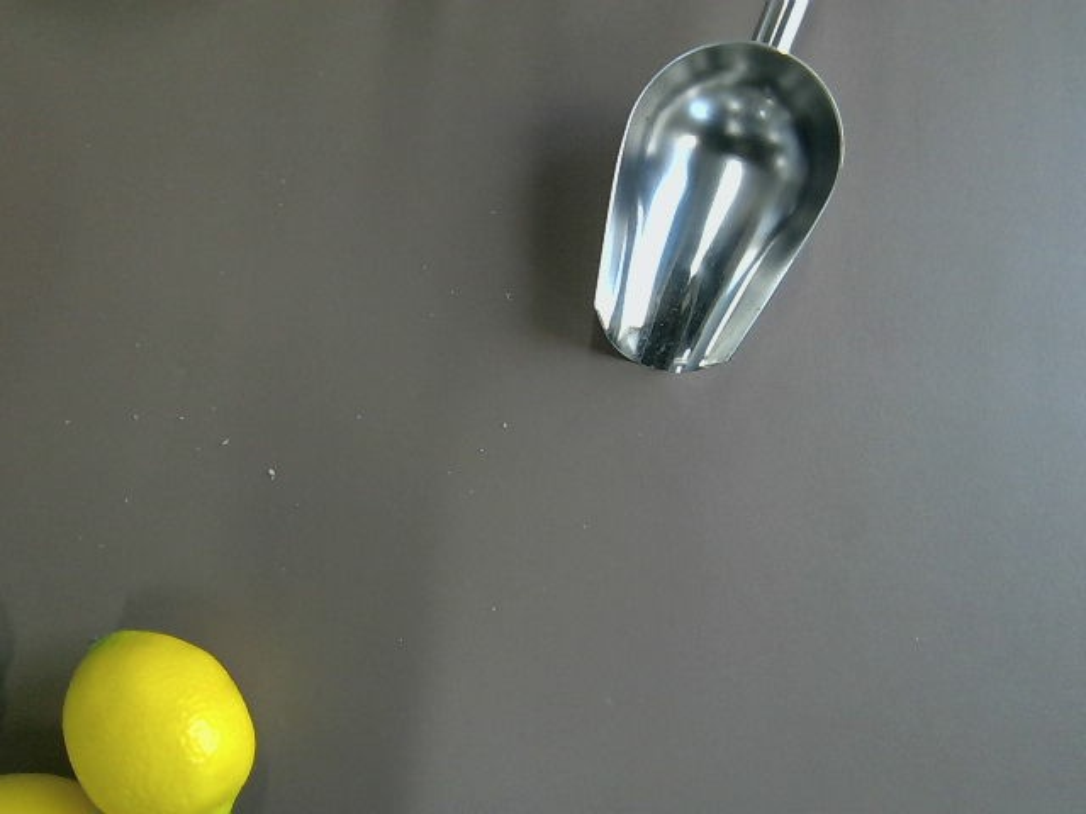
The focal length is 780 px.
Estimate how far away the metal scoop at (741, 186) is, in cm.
35.4
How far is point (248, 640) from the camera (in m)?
0.368
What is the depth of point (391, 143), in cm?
39.1
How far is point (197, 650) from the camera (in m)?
0.343
